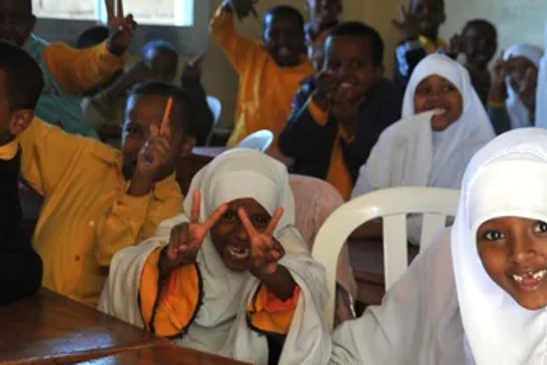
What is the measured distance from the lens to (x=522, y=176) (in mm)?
1666

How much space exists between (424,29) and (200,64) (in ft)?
5.05

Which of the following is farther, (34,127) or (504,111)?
(504,111)

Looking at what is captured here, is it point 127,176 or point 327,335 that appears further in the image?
point 127,176

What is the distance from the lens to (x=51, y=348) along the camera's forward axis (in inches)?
82.9

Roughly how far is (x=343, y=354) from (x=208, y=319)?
1.15ft

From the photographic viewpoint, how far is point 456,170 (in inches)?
164

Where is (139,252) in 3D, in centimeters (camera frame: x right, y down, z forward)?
(-31, 16, 261)

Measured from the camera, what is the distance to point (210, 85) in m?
7.67

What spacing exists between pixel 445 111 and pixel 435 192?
4.41ft

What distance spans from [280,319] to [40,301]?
53 cm

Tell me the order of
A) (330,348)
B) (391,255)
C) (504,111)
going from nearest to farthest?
1. (330,348)
2. (391,255)
3. (504,111)

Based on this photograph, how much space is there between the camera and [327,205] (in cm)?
328

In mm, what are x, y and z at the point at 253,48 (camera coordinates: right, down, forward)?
(-107, -722, 6154)

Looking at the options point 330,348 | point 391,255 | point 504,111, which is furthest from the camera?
point 504,111

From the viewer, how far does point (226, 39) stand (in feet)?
20.4

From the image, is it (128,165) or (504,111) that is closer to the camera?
(128,165)

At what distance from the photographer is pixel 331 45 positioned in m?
4.44

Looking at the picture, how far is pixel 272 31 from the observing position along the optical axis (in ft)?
19.3

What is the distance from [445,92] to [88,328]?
92.0 inches

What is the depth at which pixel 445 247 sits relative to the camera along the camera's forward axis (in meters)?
2.49

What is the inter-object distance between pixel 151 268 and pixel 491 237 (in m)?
1.05

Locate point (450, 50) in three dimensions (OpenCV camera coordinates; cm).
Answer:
(103, -77, 654)
